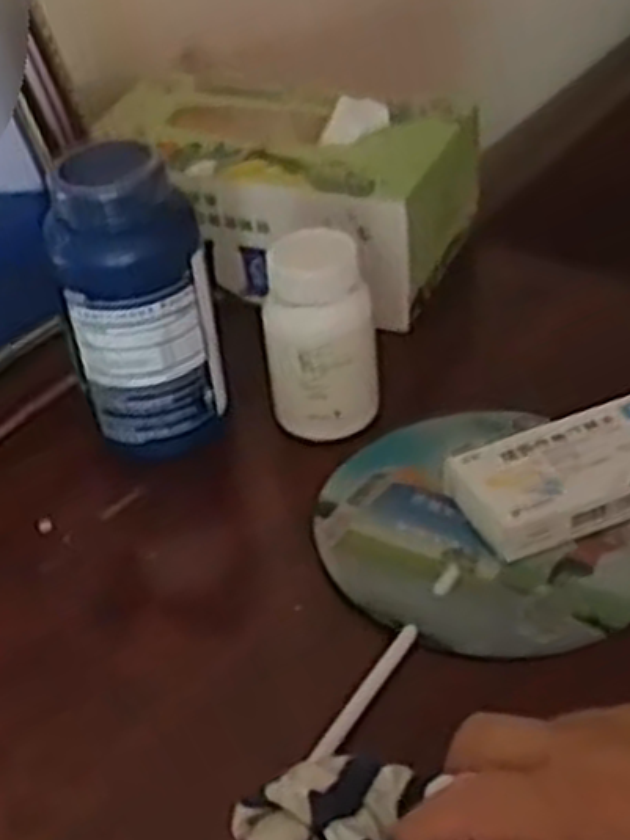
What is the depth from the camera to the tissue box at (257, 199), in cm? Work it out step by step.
Edges: (95, 133), (479, 179)
Actual size across the view ~ 23.1 cm
Size in pixels = sqrt((479 - 95)**2 + (179 - 133)**2) = 387 px
Focal length ~ 1210 px
Depth = focal length * actual size / size in pixels = 1210 * 23.1 / 387 = 72.2 cm
